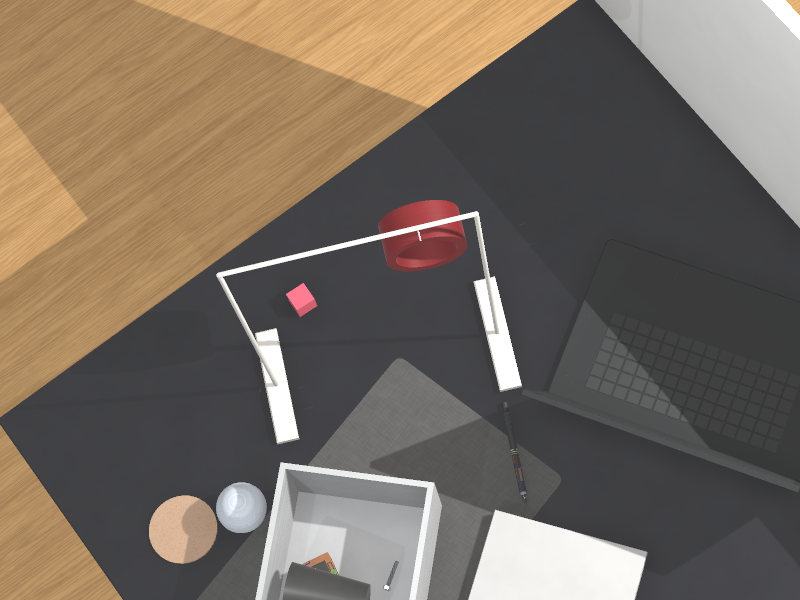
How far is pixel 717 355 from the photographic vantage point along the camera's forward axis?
2806 millimetres

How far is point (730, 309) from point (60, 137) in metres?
1.473

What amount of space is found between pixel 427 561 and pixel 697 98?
2.432 feet

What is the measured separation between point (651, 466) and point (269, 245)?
61.3cm

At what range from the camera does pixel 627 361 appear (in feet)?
9.235

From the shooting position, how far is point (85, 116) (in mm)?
3815

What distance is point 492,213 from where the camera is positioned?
291.9cm

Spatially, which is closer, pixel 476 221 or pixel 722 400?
pixel 476 221

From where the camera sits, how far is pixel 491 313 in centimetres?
285.8

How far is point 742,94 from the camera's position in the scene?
272.5 centimetres

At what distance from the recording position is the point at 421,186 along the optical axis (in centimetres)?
294.3

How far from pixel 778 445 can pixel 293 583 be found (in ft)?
2.158

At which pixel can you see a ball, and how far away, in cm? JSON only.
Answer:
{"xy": [241, 507], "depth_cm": 274.6}

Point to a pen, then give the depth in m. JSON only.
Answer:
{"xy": [514, 450], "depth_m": 2.793}

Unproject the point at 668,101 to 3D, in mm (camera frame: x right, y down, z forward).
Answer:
(375, -277, 2949)

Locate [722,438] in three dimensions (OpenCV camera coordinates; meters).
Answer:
(0.423, 0.182, 2.768)

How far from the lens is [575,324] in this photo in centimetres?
284.1
